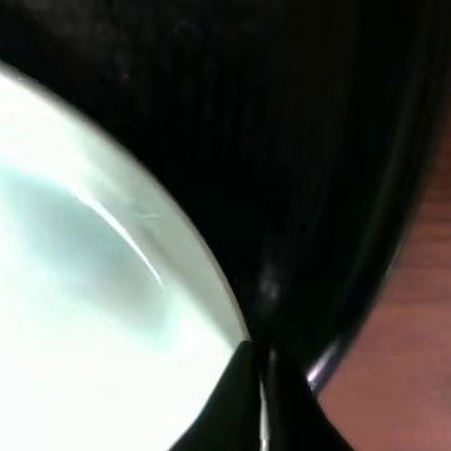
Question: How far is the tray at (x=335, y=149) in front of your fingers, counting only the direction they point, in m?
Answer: 0.033

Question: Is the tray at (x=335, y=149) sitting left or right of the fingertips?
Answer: right

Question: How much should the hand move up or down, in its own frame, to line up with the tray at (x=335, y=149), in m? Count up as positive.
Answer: 0.045

